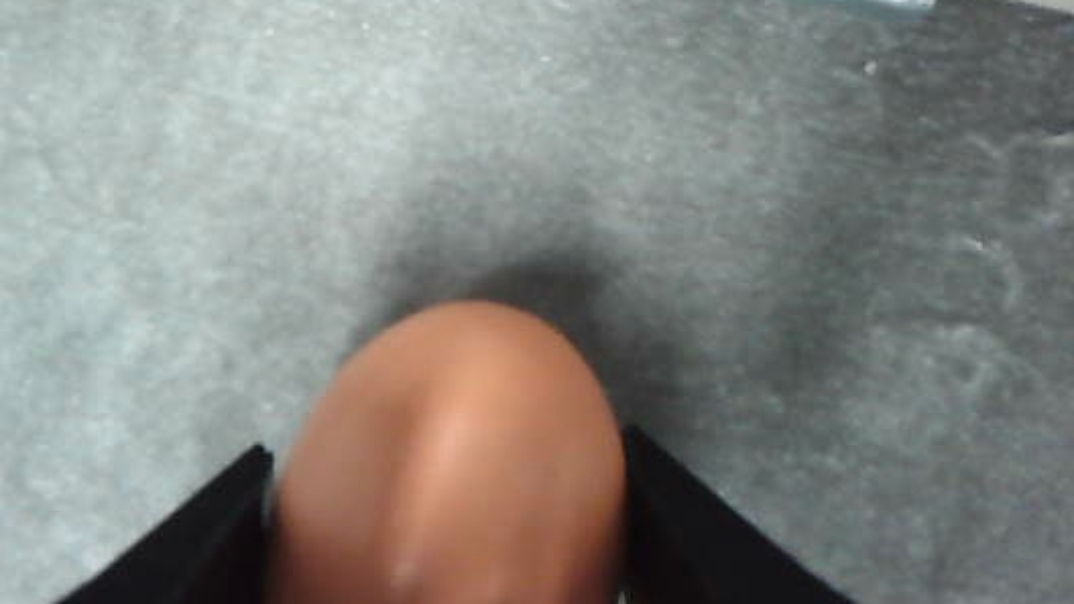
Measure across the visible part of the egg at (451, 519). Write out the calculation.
Actual size ≈ 3.8 cm
Edges: (273, 519), (621, 519)
Apparent size = 621 - 273 = 348 px
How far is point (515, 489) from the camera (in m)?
0.09
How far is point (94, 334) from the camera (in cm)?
14.6
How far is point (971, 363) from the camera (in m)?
0.13
